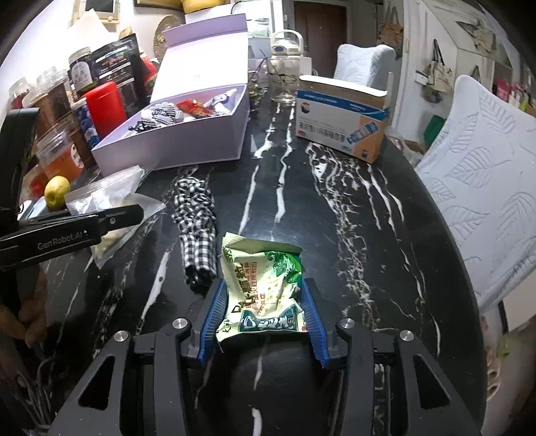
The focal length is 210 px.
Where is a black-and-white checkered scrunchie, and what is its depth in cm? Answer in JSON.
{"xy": [197, 227], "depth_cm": 14.3}
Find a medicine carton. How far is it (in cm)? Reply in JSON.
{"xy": [341, 117], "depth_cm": 21.1}
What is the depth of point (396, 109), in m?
1.43
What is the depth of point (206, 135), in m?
0.21
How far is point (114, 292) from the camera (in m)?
0.13
